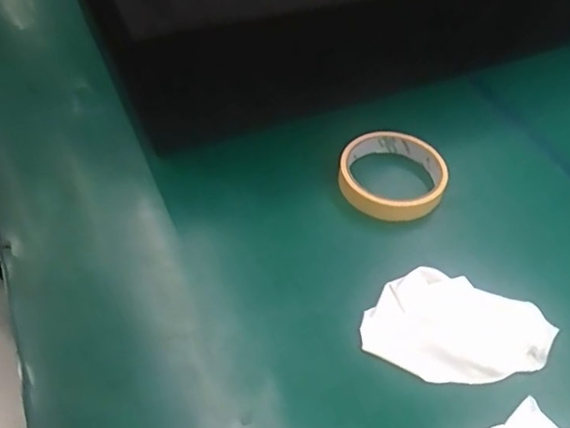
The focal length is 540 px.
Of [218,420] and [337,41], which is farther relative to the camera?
[337,41]

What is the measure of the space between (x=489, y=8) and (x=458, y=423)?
1.252 feet

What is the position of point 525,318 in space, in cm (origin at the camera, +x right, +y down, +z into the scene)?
(16.6, 7.2, 36.5)

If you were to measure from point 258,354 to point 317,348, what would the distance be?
0.039 m

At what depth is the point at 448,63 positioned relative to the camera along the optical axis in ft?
1.752

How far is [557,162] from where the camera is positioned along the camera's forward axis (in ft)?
1.576

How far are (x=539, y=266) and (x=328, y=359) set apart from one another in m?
0.185

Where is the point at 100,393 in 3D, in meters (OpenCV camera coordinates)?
(-0.112, 0.109, 0.335)

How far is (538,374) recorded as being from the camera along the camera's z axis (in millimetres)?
347

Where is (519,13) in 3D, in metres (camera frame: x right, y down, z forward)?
(0.236, -0.201, 0.533)

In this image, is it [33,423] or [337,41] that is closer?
[33,423]

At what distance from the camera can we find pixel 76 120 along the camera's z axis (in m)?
0.629

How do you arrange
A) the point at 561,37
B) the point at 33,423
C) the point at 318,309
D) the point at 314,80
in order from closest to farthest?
the point at 33,423 < the point at 318,309 < the point at 314,80 < the point at 561,37

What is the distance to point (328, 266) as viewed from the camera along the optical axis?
0.405 metres

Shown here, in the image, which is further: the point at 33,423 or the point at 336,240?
the point at 336,240

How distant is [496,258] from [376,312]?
0.116m

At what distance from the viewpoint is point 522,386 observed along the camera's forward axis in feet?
1.119

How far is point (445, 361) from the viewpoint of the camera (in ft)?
1.147

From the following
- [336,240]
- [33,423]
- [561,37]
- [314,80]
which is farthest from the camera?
[561,37]

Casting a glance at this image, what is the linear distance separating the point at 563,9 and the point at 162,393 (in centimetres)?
54.1

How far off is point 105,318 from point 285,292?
123 mm

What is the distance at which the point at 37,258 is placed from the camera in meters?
0.400

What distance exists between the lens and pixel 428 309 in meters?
0.370
